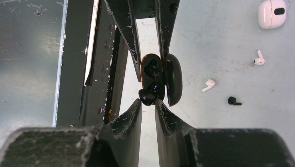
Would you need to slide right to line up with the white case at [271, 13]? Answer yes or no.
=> yes
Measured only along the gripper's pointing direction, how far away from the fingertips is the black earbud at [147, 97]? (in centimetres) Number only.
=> 0.5
